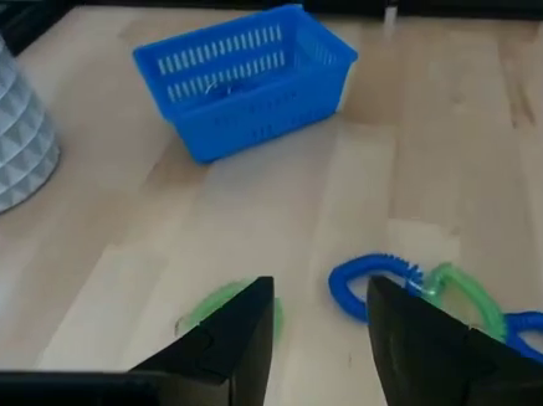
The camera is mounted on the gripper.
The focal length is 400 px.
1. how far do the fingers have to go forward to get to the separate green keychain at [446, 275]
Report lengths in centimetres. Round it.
Approximately 12 cm
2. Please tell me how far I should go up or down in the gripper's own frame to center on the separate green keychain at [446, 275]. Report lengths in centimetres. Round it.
Down 5 cm
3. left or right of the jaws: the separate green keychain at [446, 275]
Right
